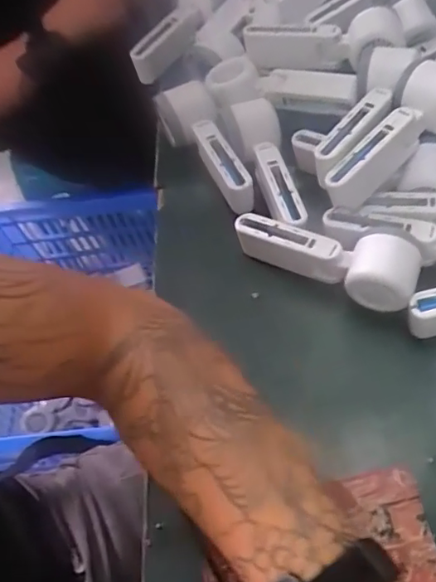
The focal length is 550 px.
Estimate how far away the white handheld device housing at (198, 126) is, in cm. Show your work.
Edge pixels: (174, 86), (238, 214)
Physical size ≈ 14.2 cm
Apparent size = √((238 - 174)² + (214 - 86)²) = 143 px
Distance from the camera = focal length × physical size / apparent size = 550 × 14.2 / 143 = 54.6 cm
